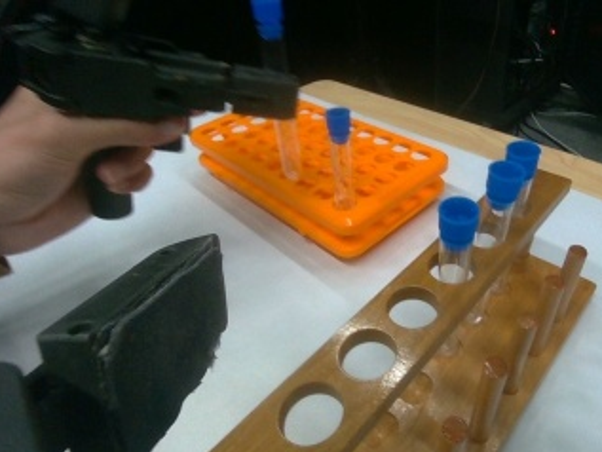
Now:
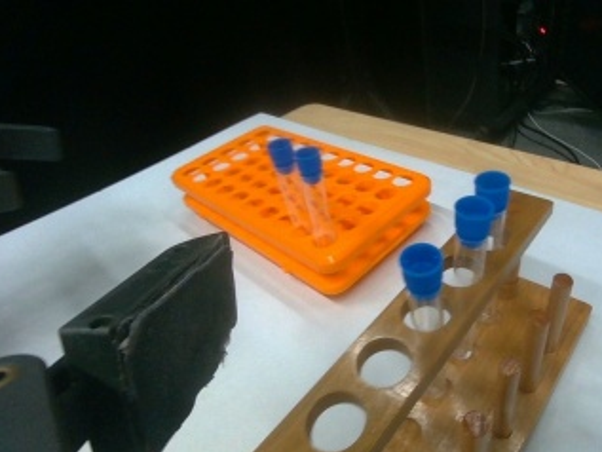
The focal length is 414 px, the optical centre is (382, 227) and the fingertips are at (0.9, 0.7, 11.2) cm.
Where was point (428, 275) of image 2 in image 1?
[465, 224]
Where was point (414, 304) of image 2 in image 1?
[444, 256]
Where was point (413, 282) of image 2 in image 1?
[448, 230]
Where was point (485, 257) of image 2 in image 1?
[509, 222]
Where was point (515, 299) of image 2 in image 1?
[524, 273]
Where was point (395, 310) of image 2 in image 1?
[422, 264]
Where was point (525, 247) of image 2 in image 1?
[541, 221]
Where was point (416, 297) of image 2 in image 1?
[449, 246]
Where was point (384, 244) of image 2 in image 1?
[399, 214]
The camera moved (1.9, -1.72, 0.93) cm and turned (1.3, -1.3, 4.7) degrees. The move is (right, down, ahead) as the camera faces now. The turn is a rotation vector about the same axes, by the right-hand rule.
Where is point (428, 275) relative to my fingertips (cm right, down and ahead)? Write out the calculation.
Same point in image 1: (465, 224)
Lens distortion: small
Corrected for the turn = (465, 224) rotated by (-1.3, 1.3, -4.7) degrees = (475, 226)
Shift in y = 226 − 275 = -49 px
Pixels from centre = 226 − 227 = -1 px
Depth = (focal length × move down − pixels from centre × move ahead) / shift = (414 × (-1.72) − (-1) × 0.93) / (-49) = (-712.08 − (-0.93)) / (-49) = -711.15 / (-49) = 14.5 cm
Right of the camera = (x − centre x) × depth / focal length = (428 − 382) × 14.5 / 414 = 1.6 cm
Down from the camera = (y − centre y) × depth / focal length = (275 − 227) × 14.5 / 414 = 1.7 cm
From the fingertips = (right, down, depth) − fingertips = (1.6, 1.7, 14.5) − (0.9, 0.7, 11.2) = (0.7, 1.0, 3.3) cm
Between the fingers? no
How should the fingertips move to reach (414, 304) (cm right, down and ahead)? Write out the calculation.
Same point in image 1: (444, 256)
Lens distortion: small
Corrected for the turn = (444, 256) rotated by (-1.3, 1.3, -4.7) degrees = (456, 260)
Shift in y = 260 − 304 = -44 px
Pixels from centre = 260 − 227 = 33 px
Depth = (focal length × move down − pixels from centre × move ahead) / shift = (414 × (-1.72) − 33 × 0.93) / (-44) = (-712.08 − 30.69) / (-44) = -742.77 / (-44) = 16.9 cm
Right of the camera = (x − centre x) × depth / focal length = (414 − 382) × 16.9 / 414 = 1.3 cm
Down from the camera = (y − centre y) × depth / focal length = (304 − 227) × 16.9 / 414 = 3.1 cm
From the fingertips = (right, down, depth) − fingertips = (1.3, 3.1, 16.9) − (0.9, 0.7, 11.2) = (0.4, 2.4, 5.7) cm
Between the fingers? no
